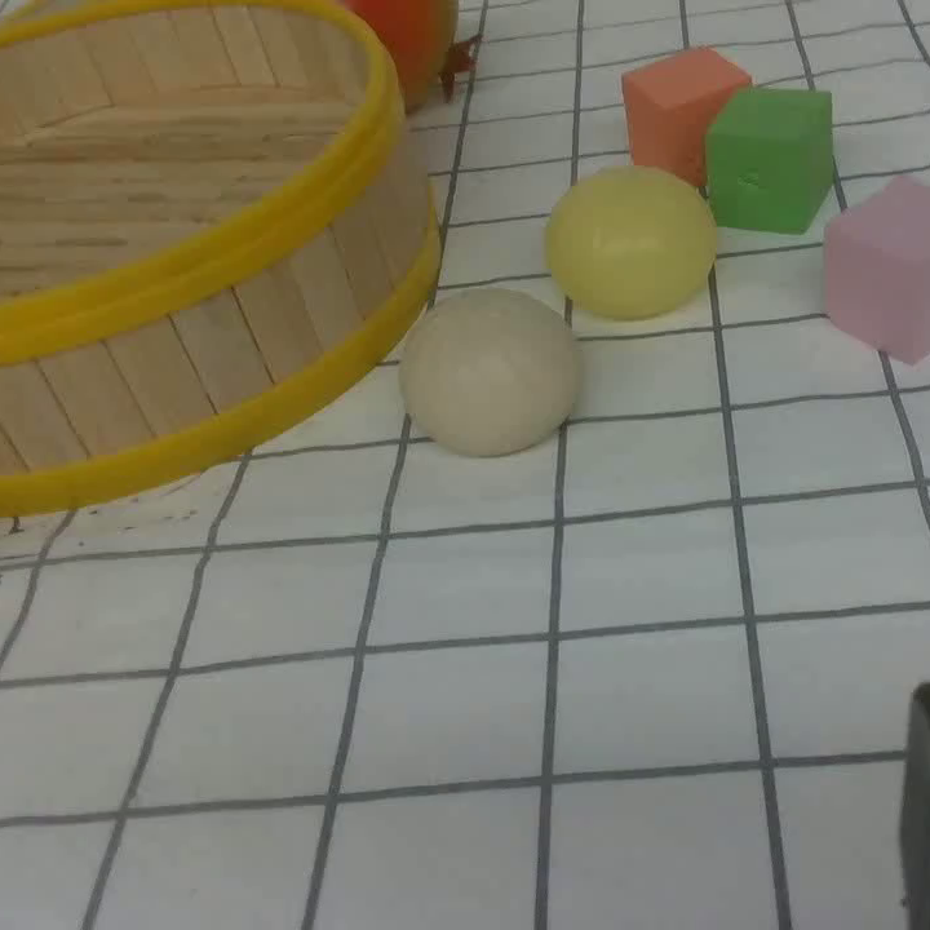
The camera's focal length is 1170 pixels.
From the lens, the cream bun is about 12.8 inches away.
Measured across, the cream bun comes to 2.0 inches.
